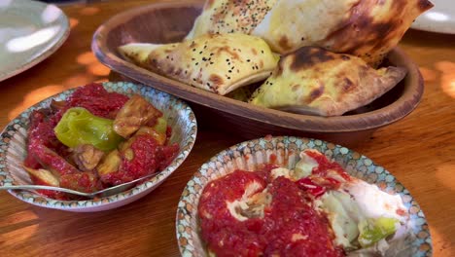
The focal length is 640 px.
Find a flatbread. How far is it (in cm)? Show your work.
Position in the image: (208, 60)
Endpoints: (121, 53), (276, 62)
Span in pixels = √((276 - 121)² + (62 - 53)²) = 155 px
Real span ≈ 11.8 cm
Depth = focal length × real span / span in pixels = 640 × 11.8 / 155 = 48.7 cm
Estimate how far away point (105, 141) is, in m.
0.438
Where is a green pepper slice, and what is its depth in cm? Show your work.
Position in the image: (87, 129)
Endpoints: (58, 123), (122, 138)
Span in pixels = √((122 - 58)² + (138 - 123)²) = 66 px
Real span ≈ 4.5 cm
Depth = focal length × real span / span in pixels = 640 × 4.5 / 66 = 43.6 cm
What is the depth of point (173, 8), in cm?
60.0
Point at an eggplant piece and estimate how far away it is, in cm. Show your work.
Position in the image: (135, 116)
Endpoints: (114, 129), (153, 105)
Span in pixels = √((153 - 114)² + (129 - 105)²) = 46 px
Real span ≈ 3.2 cm
Depth = focal length × real span / span in pixels = 640 × 3.2 / 46 = 44.5 cm
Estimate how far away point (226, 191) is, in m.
0.384
